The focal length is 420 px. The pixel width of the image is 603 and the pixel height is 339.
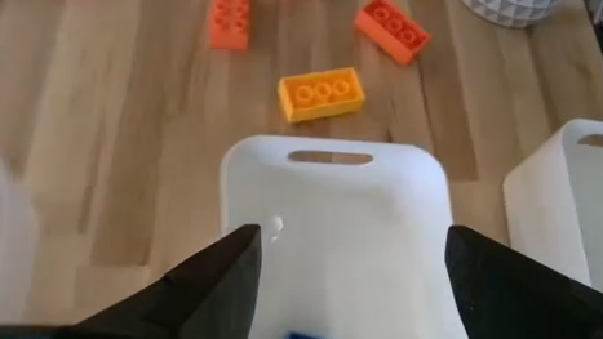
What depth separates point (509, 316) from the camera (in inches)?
3.05

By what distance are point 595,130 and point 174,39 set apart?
13.48 inches

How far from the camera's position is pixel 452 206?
343mm

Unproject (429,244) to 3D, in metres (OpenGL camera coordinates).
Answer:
(0.088, -0.051, -0.281)

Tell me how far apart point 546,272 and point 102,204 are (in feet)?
0.955

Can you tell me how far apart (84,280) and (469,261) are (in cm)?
26.6

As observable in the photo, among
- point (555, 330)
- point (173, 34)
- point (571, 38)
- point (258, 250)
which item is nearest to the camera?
point (555, 330)

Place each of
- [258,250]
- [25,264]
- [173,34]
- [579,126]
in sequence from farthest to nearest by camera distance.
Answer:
[173,34] > [579,126] > [25,264] > [258,250]

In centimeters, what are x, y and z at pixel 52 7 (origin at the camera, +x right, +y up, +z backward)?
(-20.4, 13.4, -35.3)

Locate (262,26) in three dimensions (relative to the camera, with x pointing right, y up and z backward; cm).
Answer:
(-3.4, 12.9, -38.1)

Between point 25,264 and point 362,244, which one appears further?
point 362,244

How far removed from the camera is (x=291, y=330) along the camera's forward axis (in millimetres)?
287

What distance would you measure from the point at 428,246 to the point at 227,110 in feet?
0.618

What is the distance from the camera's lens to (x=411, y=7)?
1.379 feet

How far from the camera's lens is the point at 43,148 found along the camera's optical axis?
309mm

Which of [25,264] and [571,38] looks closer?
[25,264]

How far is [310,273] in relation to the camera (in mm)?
303

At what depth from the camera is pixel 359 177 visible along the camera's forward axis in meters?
0.301

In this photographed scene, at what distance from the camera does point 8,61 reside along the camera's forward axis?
32.9 centimetres

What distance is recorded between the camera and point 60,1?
0.357m

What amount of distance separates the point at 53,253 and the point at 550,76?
467 millimetres

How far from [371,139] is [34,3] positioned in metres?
0.299

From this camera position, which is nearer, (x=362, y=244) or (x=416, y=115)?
(x=362, y=244)
